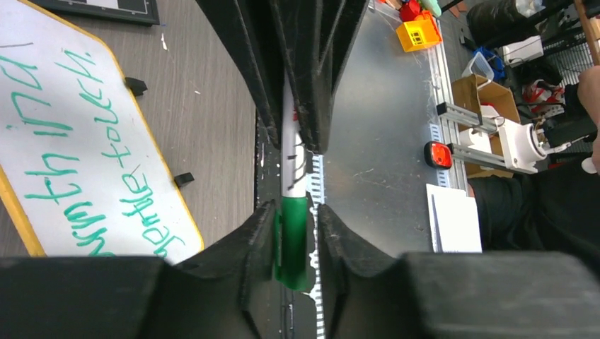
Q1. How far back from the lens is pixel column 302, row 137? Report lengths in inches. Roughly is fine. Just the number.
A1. 5

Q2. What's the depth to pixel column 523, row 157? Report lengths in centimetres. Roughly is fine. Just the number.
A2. 87

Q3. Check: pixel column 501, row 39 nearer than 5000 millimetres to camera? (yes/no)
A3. yes

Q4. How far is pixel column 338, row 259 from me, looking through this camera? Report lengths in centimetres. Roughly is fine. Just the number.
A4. 8

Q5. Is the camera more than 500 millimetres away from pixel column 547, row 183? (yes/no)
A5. yes

